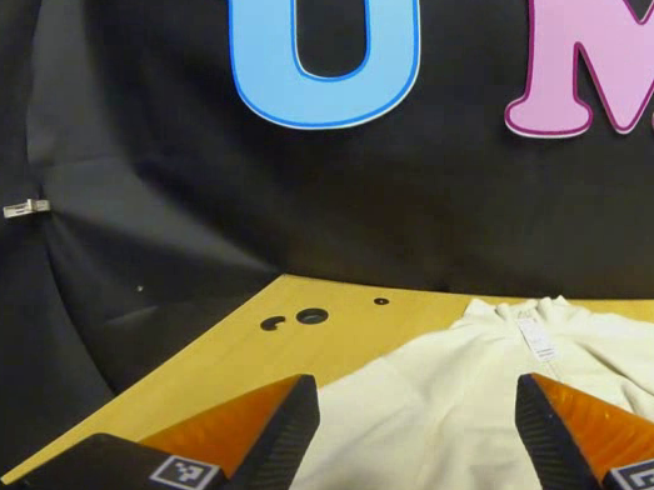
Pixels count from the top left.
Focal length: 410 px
Is the cream long-sleeved garment seen at (435, 445) in excess of 10 centimetres from the lens? Yes
Please determine how far apart point (146, 340) and point (599, 243) are. No need to be exact. Approximately 89 centimetres
Which object, point (397, 433) or the wooden table seen at (325, 344), has more distance to the camera? The wooden table seen at (325, 344)
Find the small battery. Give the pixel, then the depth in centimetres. Not in this picture
